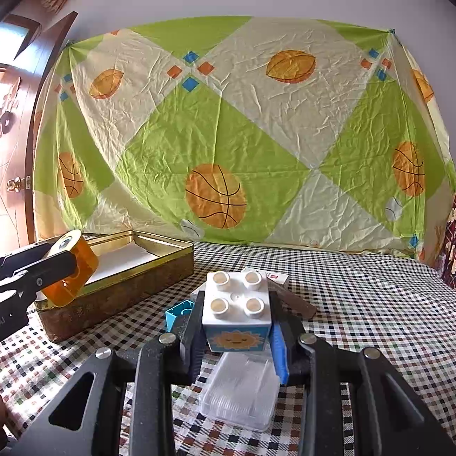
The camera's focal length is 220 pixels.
**Would taping a card over the left half of the image leave the checked cloth at [388, 303] mostly uncovered?**
Yes

**Would taping a card over the left half of the image leave the checked cloth at [388, 303] mostly uncovered?**
Yes

